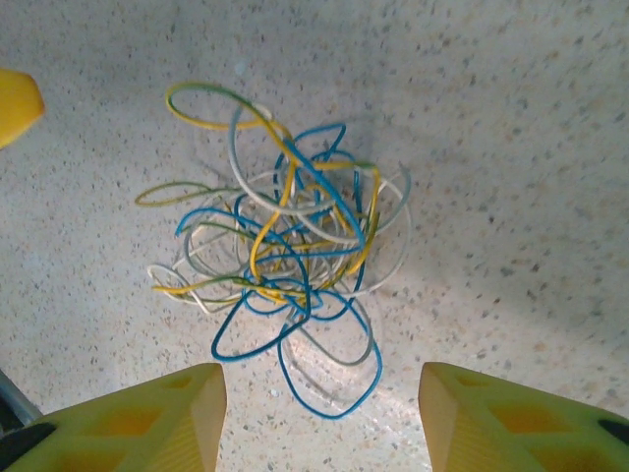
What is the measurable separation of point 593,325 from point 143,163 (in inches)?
9.80

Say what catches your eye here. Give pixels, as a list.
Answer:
- cables (285, 256)

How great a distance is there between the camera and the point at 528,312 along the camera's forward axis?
0.14 metres

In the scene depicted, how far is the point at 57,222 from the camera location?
0.947 ft

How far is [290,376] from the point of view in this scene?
0.19 meters

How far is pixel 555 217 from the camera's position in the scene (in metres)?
0.14

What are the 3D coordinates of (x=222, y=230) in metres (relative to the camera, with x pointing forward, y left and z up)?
(0.214, 0.052, 0.005)

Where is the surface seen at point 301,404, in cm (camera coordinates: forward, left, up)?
(18.7, 0.7, -8.0)

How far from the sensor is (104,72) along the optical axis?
267mm

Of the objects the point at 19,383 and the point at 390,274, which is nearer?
the point at 390,274

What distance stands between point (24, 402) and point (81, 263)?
0.14 m

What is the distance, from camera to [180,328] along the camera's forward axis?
8.95 inches

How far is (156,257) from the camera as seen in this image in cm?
23.8

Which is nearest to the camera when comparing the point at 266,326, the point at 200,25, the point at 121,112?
the point at 266,326

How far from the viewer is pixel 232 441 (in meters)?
0.21

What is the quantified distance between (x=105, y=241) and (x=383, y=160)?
199 millimetres

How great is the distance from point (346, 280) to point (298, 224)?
3.3cm

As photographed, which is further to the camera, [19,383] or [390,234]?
[19,383]
